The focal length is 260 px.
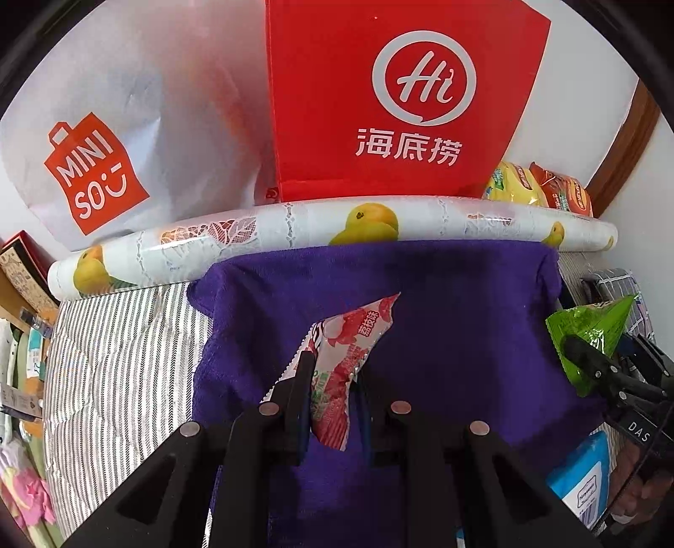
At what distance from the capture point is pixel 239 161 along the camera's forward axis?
0.19m

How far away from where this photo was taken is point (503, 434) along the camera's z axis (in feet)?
0.49

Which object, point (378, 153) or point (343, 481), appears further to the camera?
point (378, 153)

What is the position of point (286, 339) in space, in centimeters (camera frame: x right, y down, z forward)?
(-3.3, 3.3, 18.2)

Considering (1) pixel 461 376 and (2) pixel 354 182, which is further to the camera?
(2) pixel 354 182

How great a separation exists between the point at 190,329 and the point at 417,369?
179 millimetres

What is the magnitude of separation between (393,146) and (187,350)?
9.23 inches

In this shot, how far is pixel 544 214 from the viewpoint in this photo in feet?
0.70

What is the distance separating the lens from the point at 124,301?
19.1 cm

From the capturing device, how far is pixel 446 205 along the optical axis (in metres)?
0.19

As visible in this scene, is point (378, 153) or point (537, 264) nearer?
point (378, 153)

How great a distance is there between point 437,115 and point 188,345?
0.27 m

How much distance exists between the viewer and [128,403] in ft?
0.48

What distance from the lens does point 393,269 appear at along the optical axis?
0.20 metres

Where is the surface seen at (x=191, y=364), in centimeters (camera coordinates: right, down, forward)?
(-10.8, 5.5, 17.1)

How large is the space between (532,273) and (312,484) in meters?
0.28

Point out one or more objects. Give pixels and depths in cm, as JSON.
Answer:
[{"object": "red packet", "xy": [349, 342], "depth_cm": 10.4}]

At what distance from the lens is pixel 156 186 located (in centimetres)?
14.6
